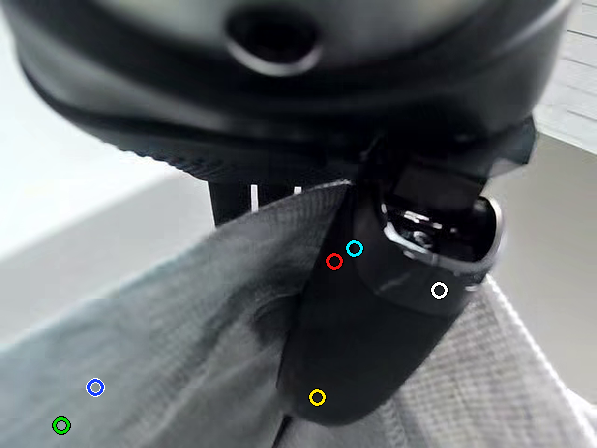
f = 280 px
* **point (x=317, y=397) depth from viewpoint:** 0.083 metres
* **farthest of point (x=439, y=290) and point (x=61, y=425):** point (x=61, y=425)
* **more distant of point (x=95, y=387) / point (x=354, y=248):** point (x=95, y=387)
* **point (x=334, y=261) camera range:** 0.070 metres
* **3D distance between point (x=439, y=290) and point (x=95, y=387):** 0.111 metres
